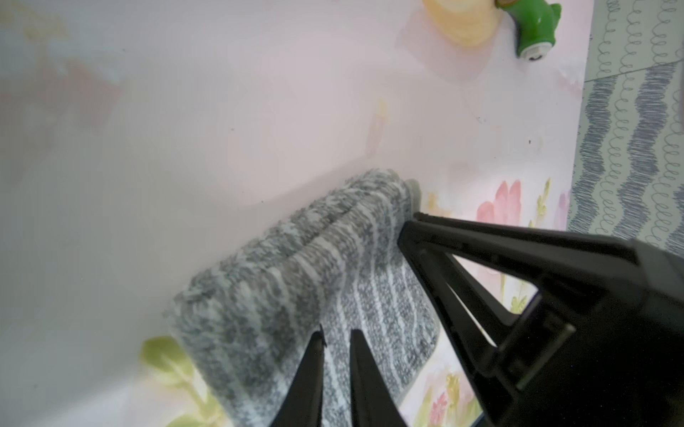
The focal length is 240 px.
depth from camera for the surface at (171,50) 8.1 cm
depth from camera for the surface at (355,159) 12.7 cm
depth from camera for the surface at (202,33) 8.5 cm
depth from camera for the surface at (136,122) 7.9 cm
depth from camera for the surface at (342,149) 12.2 cm
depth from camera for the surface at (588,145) 42.5 cm
